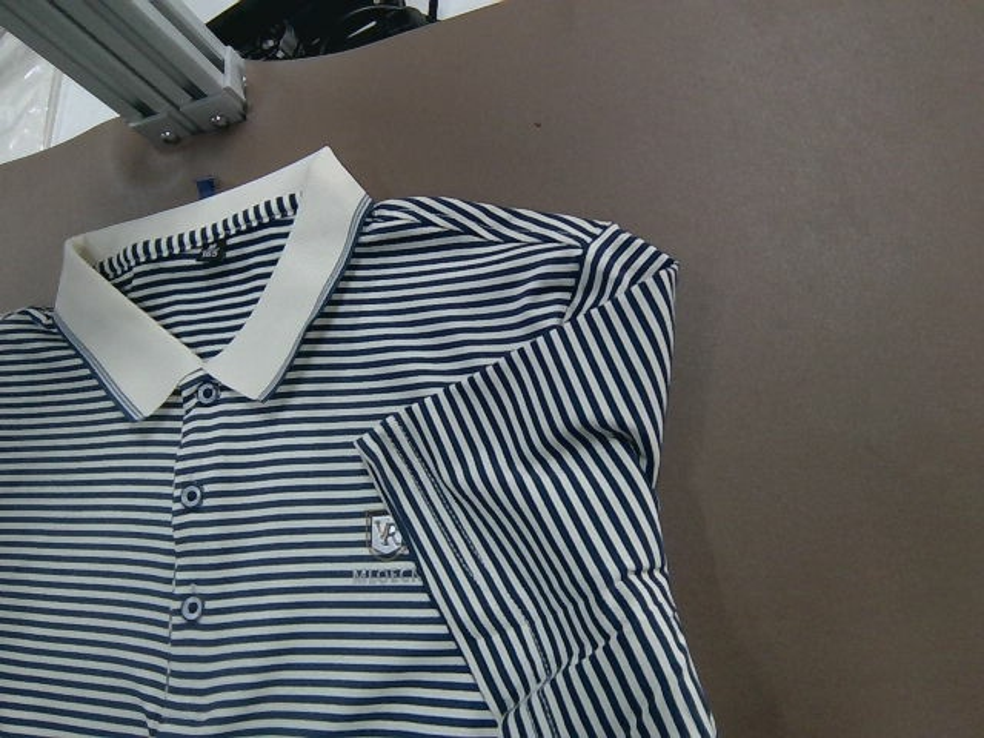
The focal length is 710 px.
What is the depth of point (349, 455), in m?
0.321
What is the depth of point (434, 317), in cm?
32.5
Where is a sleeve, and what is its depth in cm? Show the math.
Position in the image: (514, 477)
Endpoints: (388, 504), (655, 481)
Apparent size = √((655 - 388)² + (504 - 481)²) = 268 px
Actual size ≈ 11.2 cm
Distance from the camera = focal length × actual size / apparent size = 710 × 11.2 / 268 = 29.7 cm
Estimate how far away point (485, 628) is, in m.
0.277
